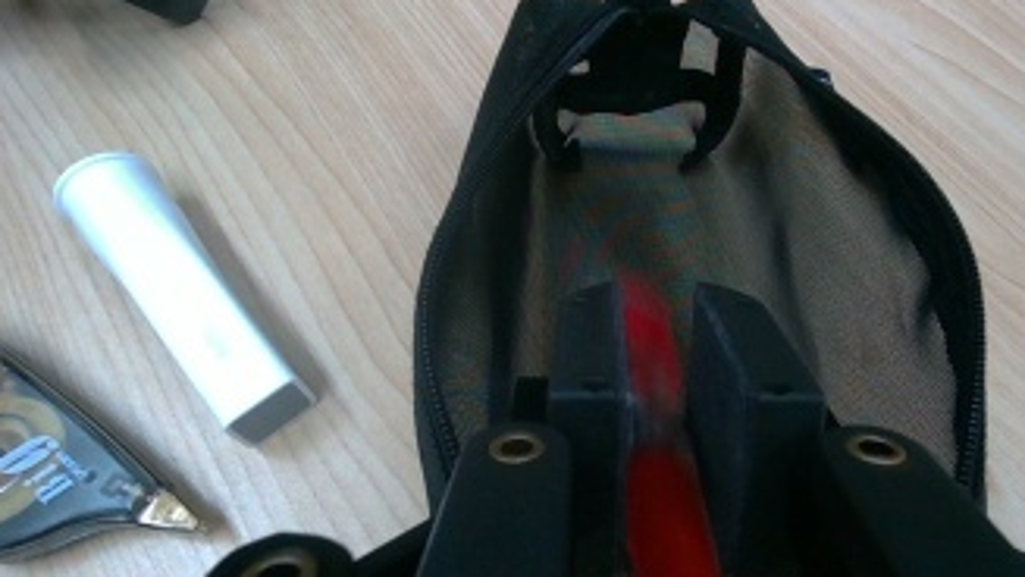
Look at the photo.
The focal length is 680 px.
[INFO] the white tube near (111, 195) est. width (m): 0.02
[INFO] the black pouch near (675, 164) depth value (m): 0.22
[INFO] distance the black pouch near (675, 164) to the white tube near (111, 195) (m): 0.16
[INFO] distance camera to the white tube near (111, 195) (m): 0.18
